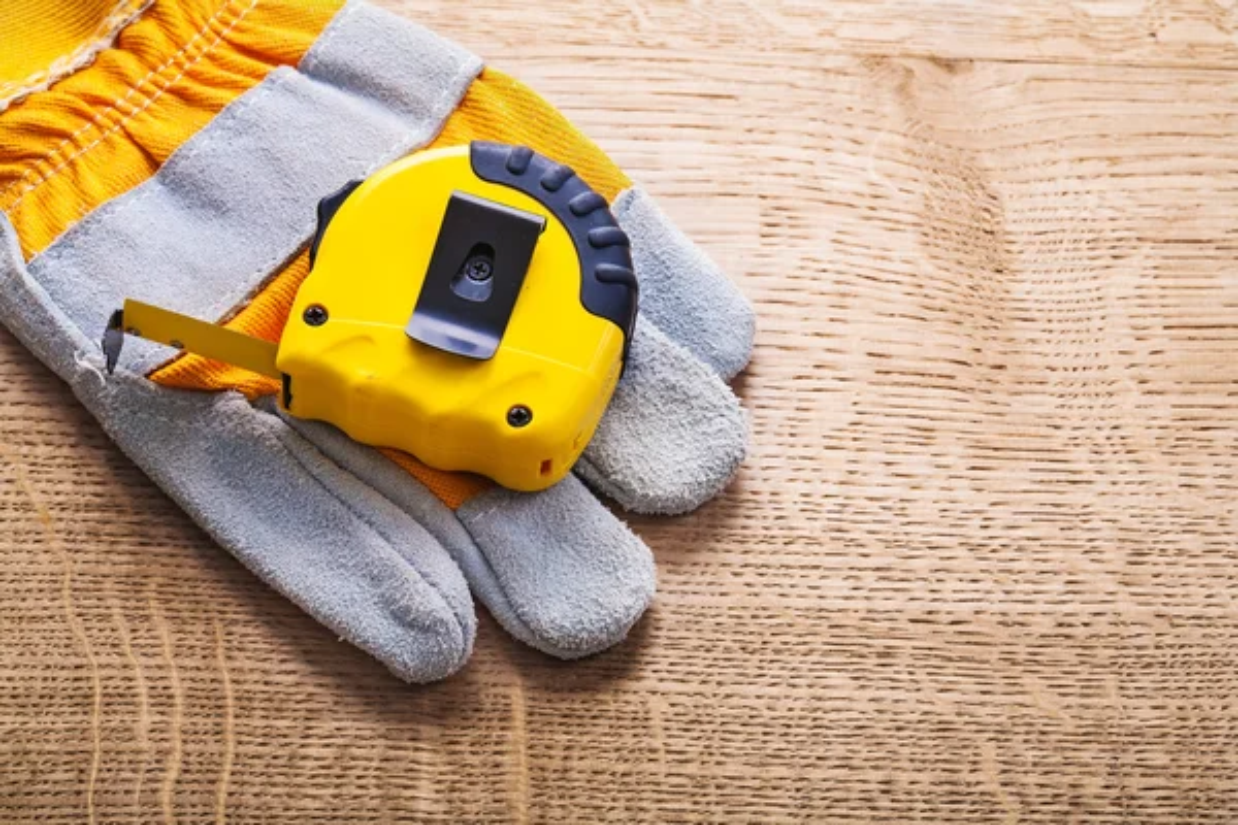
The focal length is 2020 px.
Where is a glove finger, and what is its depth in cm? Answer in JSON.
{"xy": [298, 522], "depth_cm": 43.2}
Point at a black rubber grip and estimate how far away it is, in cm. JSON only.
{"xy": [578, 223], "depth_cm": 43.4}
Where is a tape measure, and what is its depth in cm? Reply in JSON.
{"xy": [446, 316], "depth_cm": 42.3}
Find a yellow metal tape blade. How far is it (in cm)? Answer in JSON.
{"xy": [201, 337], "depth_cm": 42.6}
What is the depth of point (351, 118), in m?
0.46
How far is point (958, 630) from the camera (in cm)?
44.6
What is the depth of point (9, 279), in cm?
44.3
